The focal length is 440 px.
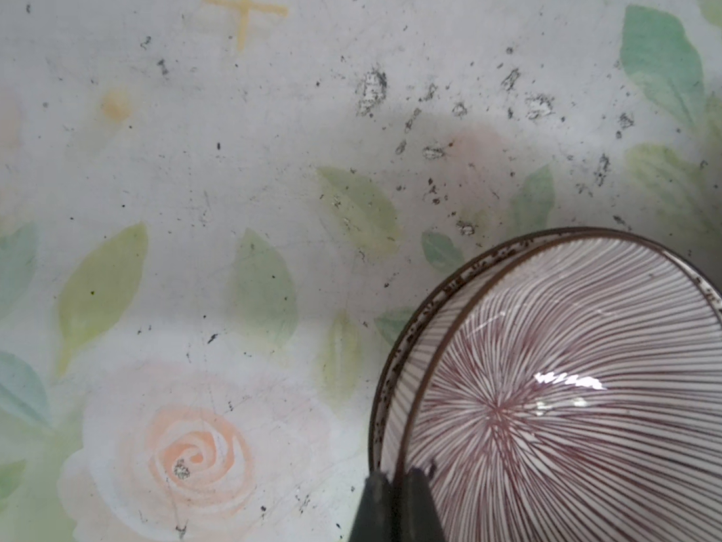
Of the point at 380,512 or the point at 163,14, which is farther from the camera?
the point at 163,14

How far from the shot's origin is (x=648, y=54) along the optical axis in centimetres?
17.2

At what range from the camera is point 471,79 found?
176mm

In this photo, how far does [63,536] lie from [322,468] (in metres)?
0.111

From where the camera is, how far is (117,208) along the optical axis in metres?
0.188

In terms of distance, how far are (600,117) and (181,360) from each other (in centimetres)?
20.0

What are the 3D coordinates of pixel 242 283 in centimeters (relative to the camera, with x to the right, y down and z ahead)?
(-4.8, 0.4, 18.8)

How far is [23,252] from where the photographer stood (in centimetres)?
19.1

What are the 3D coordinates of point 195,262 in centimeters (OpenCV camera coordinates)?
(-6.7, -0.4, 18.8)

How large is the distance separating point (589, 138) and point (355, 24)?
4.22 inches

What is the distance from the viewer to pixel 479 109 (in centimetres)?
17.7

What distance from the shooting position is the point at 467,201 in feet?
0.594

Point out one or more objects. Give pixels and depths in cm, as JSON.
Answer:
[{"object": "pink-lined bowl", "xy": [568, 413], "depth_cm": 13.6}]

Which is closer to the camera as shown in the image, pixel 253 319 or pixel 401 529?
pixel 401 529

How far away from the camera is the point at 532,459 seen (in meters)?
0.136

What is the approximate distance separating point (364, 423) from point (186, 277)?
3.67 inches

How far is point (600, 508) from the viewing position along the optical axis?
0.430 ft

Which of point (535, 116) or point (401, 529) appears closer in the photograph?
point (401, 529)
